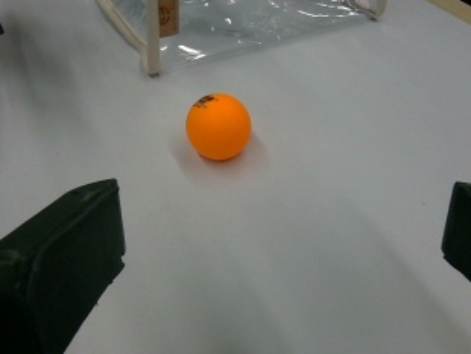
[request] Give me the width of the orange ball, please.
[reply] ~1.5 inches
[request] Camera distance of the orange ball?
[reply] ~7.3 inches
